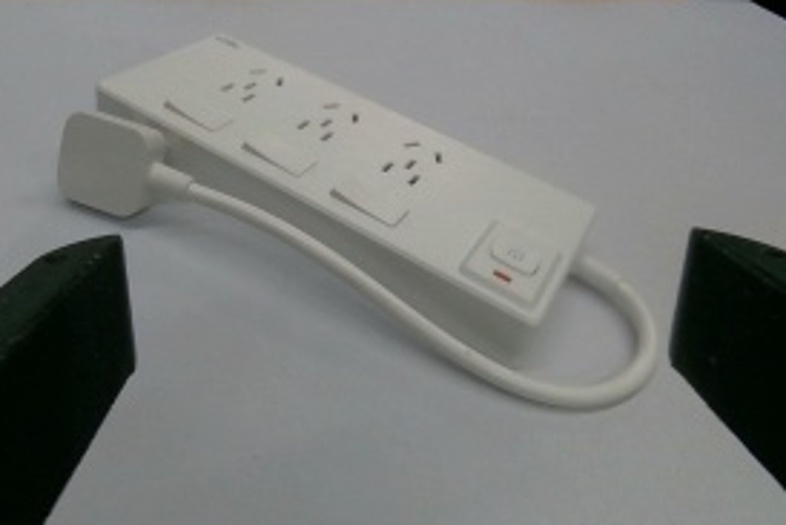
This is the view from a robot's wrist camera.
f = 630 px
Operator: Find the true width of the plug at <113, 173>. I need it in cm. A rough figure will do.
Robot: 5 cm, roughly.
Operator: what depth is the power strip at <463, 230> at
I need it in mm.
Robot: Estimated at 239 mm.
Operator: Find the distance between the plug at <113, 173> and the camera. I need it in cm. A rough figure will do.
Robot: I'd say 24 cm.
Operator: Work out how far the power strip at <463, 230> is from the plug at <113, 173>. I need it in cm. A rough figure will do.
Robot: Approximately 14 cm.
